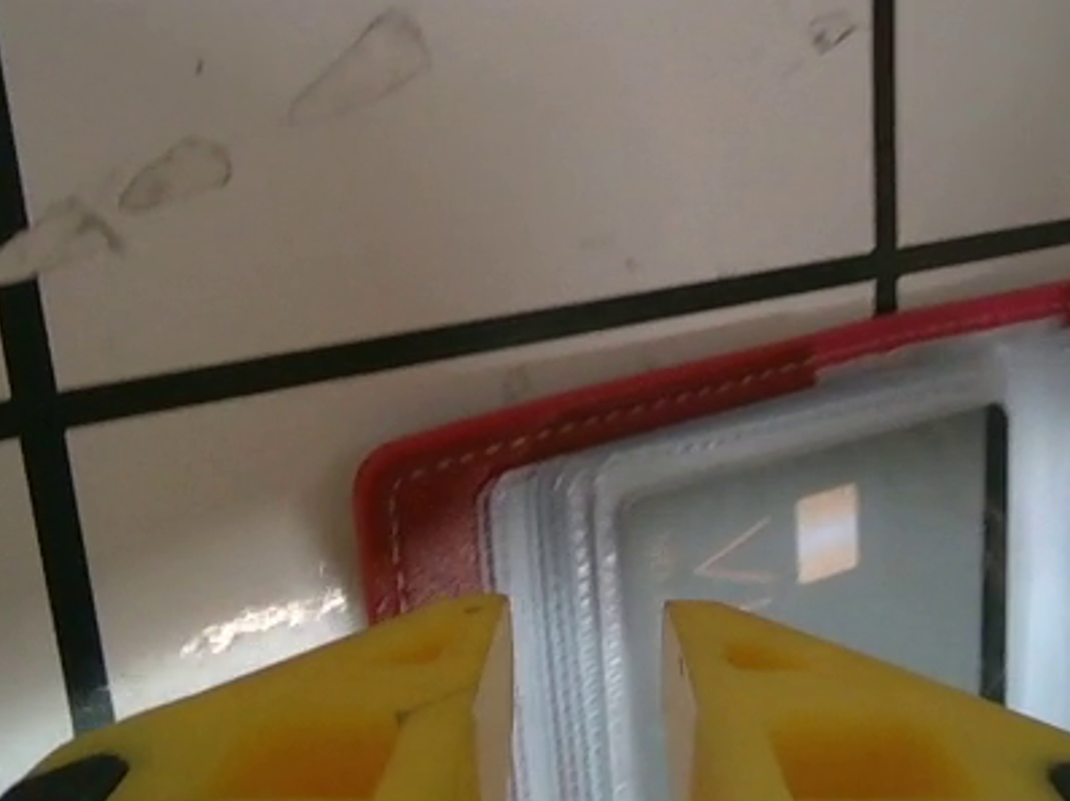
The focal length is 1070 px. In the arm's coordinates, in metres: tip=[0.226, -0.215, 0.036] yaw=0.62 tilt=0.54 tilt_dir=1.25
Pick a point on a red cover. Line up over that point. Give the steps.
Red cover: at (426, 482)
Spot straight below the gripper: (498, 553)
Error right in the picture ~ -0.008 m
Error up in the picture ~ 0.008 m
Picture right, in the arm's axes = (cos(yaw), sin(yaw)) = (cos(0.62), sin(0.62)) = (0.814, 0.581)
Picture up, in the arm's axes = (-sin(yaw), cos(yaw)) = (-0.581, 0.814)
Move = error right * picture right + error up * picture up = -0.008 * (0.814, 0.581) + 0.008 * (-0.581, 0.814) = (-0.011, 0.002) m
Goal = tip + move = (0.226, -0.215) + (-0.011, 0.002) = (0.215, -0.213) m
Distance to move = sqrt((-0.011)**2 + 0.002**2) = 0.011 m
Lined up before the move (within 0.02 m)? 0.011 < 0.02, so yes
